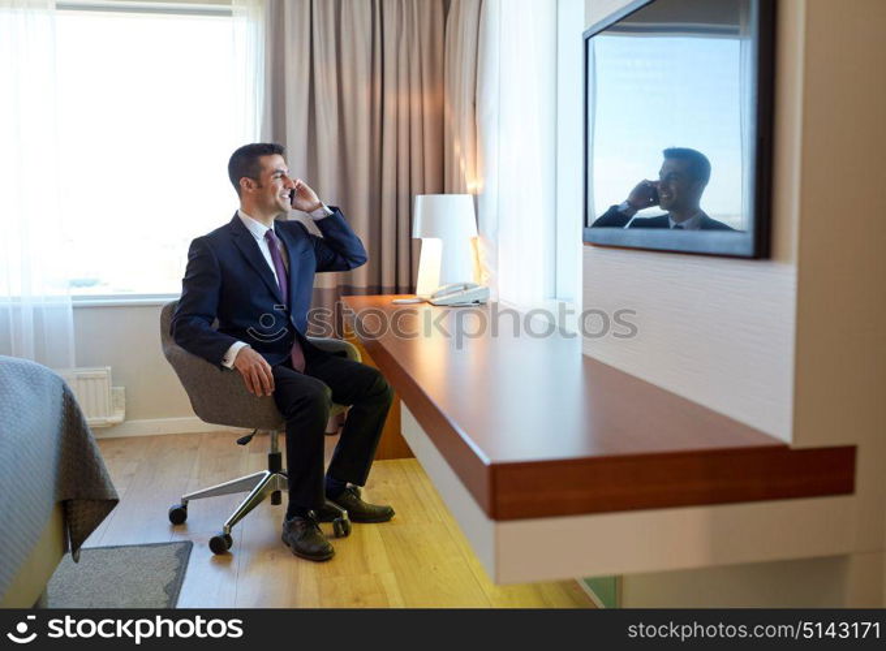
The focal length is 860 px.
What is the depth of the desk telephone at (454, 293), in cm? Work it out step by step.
Opposite edges: (429, 296), (489, 296)
Real size parallel to the image plane: about 23.3 cm
Size in the image = 489 - 429 = 60 px
Depth = focal length * real size / size in the image = 860 * 23.3 / 60 = 334.0 cm
